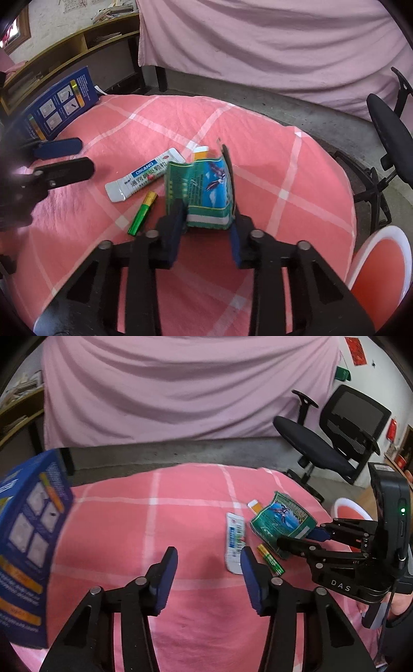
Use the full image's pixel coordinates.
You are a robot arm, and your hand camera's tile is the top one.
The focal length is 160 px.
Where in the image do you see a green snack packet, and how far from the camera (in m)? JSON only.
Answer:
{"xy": [203, 191], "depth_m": 0.105}

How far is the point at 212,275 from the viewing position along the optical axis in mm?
85

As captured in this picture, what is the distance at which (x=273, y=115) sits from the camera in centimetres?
93.5

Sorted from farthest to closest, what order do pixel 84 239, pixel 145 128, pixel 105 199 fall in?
pixel 145 128
pixel 105 199
pixel 84 239

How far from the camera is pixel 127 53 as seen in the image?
0.973 metres

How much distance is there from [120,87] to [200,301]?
144.7 centimetres

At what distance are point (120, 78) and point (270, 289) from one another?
1486 millimetres

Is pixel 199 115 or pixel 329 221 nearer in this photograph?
pixel 329 221

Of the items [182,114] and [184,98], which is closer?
[182,114]

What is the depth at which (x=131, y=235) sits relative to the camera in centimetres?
10.2

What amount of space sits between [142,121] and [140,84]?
53.26 inches

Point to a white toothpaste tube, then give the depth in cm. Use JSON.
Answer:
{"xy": [144, 178], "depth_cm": 13.6}

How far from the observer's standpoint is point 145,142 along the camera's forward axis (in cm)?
16.5

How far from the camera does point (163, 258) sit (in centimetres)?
6.4

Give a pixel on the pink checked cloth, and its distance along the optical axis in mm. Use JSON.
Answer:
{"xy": [270, 160], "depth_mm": 150}

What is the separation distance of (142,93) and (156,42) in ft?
1.852

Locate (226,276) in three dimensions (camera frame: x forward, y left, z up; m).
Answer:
(0.085, -0.015, -0.074)

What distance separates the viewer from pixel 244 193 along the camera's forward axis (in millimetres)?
128

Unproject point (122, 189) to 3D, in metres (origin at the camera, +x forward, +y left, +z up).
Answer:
(0.127, 0.072, -0.022)

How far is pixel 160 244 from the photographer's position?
72 millimetres
